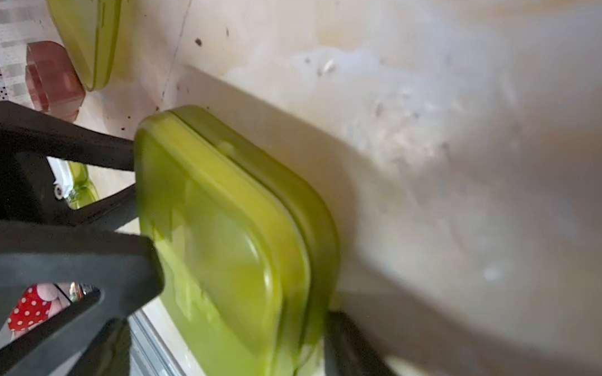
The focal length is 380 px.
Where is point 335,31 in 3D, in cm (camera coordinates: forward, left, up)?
(7.4, -0.6, 2.9)

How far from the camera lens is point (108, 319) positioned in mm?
93

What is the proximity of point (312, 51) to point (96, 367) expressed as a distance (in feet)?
0.255

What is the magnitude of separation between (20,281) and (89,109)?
0.495 feet

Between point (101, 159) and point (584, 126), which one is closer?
point (584, 126)

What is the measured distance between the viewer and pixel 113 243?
90 millimetres

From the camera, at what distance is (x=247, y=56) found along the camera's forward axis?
0.305ft

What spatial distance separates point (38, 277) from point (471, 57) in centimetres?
9.9

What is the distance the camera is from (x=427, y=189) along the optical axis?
75 mm

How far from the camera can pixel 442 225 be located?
0.075m

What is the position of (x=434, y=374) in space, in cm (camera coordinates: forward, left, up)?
(9.0, -2.6, -3.5)

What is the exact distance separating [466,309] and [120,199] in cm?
12.0

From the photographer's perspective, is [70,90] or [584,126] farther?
[70,90]

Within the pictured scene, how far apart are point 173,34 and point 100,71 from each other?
5.8 cm

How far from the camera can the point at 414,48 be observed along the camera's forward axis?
0.066 meters

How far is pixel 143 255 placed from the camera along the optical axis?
9.2 cm

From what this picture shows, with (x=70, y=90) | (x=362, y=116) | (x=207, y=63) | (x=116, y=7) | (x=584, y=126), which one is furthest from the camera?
(x=70, y=90)

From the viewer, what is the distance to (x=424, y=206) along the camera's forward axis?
7.7cm

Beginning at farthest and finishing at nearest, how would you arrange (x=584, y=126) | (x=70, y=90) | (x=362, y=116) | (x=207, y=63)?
1. (x=70, y=90)
2. (x=207, y=63)
3. (x=362, y=116)
4. (x=584, y=126)

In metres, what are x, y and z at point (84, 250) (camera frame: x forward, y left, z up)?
(0.086, 0.053, -0.015)

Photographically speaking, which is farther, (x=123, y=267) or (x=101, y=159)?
(x=101, y=159)

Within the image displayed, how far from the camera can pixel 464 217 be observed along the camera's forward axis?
7.2 centimetres

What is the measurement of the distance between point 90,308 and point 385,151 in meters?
0.081
